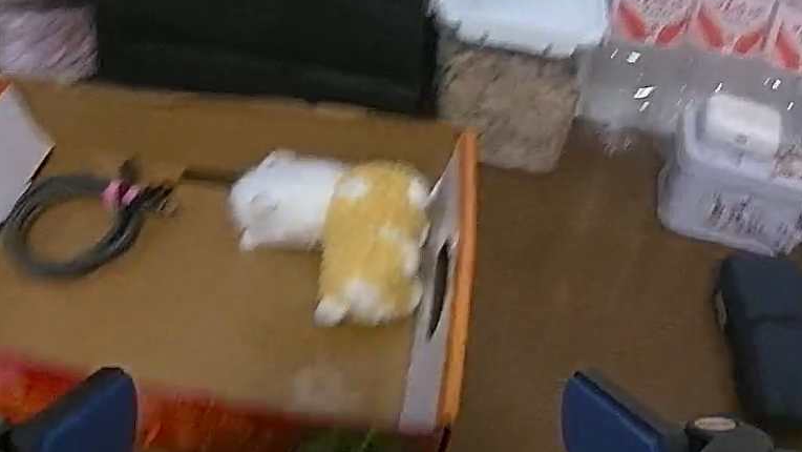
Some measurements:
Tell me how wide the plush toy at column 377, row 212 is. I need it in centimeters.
5.5 centimeters
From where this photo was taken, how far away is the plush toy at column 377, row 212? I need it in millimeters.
437 millimeters
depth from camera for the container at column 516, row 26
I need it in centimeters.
48.5 centimeters
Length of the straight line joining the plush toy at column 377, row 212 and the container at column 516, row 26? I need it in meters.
0.156 meters
